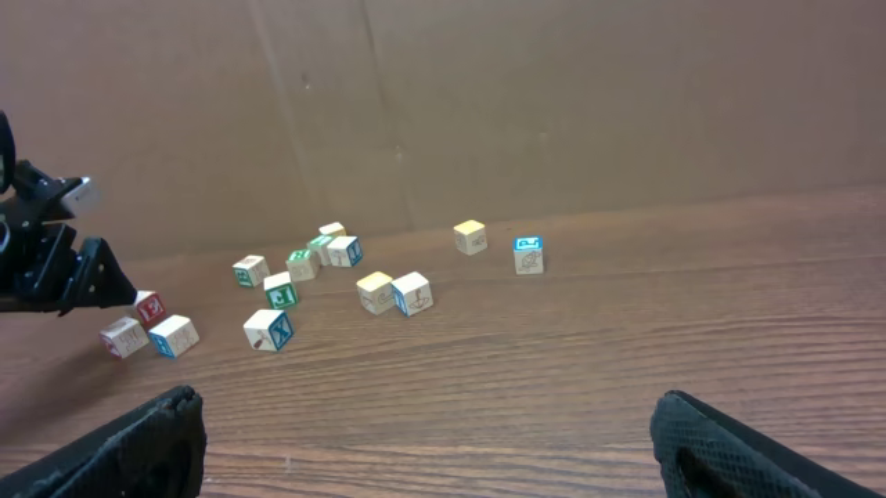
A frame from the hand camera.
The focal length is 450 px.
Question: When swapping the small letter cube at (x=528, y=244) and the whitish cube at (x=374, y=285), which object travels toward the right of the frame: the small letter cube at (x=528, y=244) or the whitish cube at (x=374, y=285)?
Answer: the whitish cube

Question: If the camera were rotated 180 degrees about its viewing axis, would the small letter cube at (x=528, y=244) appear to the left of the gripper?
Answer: yes

